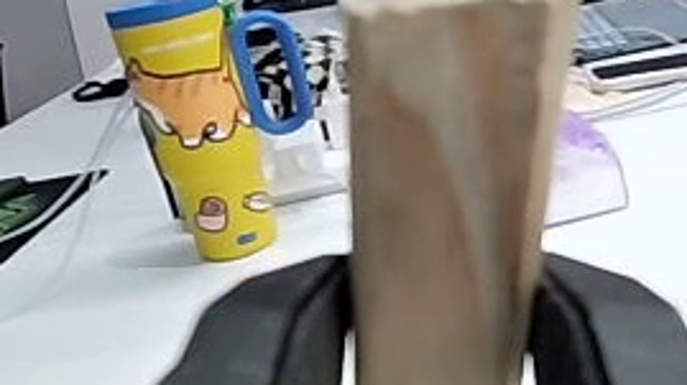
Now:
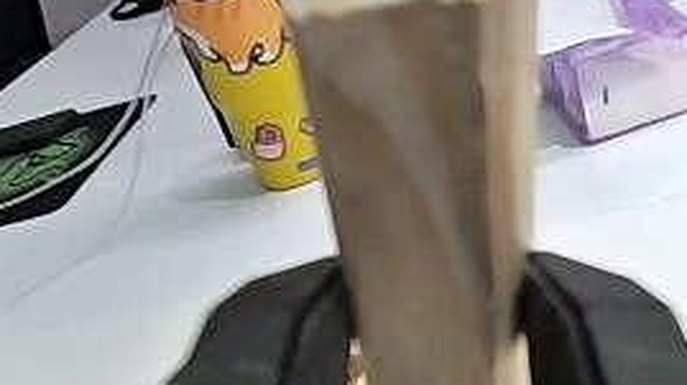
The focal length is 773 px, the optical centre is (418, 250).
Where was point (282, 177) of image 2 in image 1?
[221, 248]
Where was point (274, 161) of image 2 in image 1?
[215, 233]
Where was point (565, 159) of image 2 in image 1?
hidden
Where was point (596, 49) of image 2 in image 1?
hidden
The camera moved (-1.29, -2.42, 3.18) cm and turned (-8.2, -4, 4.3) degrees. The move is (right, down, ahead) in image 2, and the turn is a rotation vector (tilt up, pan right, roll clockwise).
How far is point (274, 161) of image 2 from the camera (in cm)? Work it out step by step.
In image 1: (215, 233)
Lens distortion: small
Corrected for the turn = (215, 233) rotated by (8.2, 4, -4.3) degrees = (265, 136)
Disparity in y = 136 - 161 = -25 px
Pixels from centre = 136 - 250 = -114 px
Depth = (focal length * move down - pixels from centre * move ahead) / disparity = (773 * (-2.42) - (-114) * 3.18) / (-25) = (-1870.66 - (-362.52)) / (-25) = -1508.14 / (-25) = 60.3 cm
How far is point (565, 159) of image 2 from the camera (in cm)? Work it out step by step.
In image 1: hidden, so can't triangulate
Depth by eye ≈ 52.1 cm
